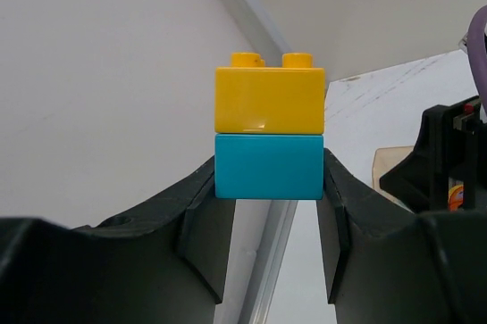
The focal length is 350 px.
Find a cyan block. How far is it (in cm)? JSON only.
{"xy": [256, 166], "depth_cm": 10.5}
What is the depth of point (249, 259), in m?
0.602
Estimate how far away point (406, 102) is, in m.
0.614
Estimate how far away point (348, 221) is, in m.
0.073
